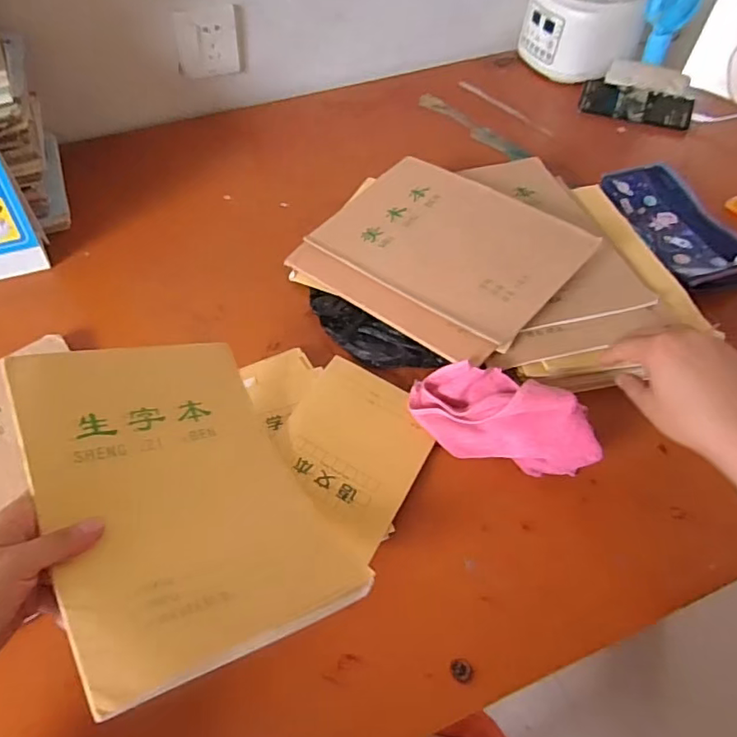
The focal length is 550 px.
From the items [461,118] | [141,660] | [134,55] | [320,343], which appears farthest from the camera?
[461,118]

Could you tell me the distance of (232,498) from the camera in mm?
412

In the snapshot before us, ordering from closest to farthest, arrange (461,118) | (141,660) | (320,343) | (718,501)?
1. (141,660)
2. (718,501)
3. (320,343)
4. (461,118)

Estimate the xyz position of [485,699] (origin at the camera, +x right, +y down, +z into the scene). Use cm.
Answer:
(8.3, 23.8, 39.8)

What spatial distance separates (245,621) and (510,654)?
208mm

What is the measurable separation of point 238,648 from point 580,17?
3.011ft

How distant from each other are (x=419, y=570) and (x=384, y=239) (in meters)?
0.345

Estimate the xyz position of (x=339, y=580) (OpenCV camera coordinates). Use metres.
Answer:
(-0.020, 0.147, 0.376)

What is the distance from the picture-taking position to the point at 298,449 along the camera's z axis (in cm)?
46.8

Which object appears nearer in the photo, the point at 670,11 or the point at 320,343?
the point at 320,343

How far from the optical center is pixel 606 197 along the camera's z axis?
667 millimetres

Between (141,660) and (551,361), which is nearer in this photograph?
(141,660)

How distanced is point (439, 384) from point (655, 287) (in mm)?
258

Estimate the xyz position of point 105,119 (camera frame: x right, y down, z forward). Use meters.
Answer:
(-0.376, -0.355, 0.765)

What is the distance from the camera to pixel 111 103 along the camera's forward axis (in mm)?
757

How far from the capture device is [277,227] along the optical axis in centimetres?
66.9

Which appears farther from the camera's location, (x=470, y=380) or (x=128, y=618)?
(x=470, y=380)

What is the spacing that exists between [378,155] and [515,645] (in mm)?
608

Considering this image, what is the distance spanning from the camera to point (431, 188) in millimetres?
642

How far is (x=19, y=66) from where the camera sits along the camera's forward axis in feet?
1.995

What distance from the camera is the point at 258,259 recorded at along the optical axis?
2.070 ft

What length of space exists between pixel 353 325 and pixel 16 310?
1.231 ft

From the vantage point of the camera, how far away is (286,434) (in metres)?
0.478
